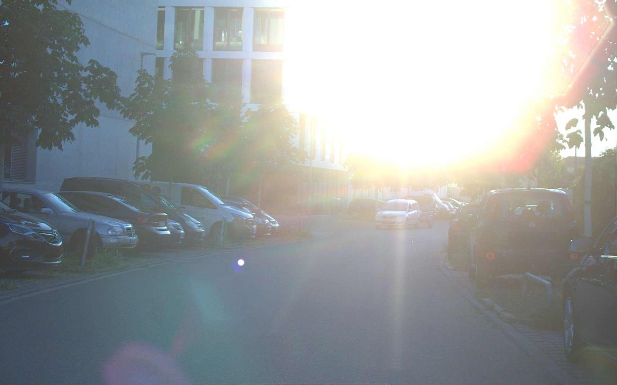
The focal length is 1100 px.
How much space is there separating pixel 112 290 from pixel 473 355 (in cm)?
777

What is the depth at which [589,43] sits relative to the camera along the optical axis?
12.1m

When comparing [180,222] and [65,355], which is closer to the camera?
[65,355]

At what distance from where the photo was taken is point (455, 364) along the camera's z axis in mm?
9516

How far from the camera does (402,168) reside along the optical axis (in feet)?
231

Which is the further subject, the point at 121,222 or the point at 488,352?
the point at 121,222

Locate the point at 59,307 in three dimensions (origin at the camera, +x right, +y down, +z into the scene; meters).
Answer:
(-3.04, 1.47, 13.60)

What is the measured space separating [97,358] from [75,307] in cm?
422

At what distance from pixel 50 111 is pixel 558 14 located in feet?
38.0

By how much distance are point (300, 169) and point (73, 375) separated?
36.8 m

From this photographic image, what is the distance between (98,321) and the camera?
12140 mm

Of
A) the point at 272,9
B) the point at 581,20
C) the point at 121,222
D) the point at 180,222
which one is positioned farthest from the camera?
the point at 272,9

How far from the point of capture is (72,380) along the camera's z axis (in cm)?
855

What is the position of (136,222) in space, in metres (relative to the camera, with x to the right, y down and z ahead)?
(-3.63, 0.71, 23.55)

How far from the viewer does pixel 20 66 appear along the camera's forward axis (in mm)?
20968

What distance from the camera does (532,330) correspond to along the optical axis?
11.5m

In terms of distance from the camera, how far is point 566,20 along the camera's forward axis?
12.0 m

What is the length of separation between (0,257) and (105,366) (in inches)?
336

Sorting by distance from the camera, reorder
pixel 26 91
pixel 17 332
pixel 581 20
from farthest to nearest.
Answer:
pixel 26 91
pixel 581 20
pixel 17 332

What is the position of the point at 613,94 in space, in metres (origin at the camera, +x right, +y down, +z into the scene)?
(3.39, -1.04, 12.14)

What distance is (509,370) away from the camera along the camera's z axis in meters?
9.28

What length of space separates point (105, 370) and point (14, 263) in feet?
28.0

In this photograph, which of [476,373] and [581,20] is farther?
[581,20]
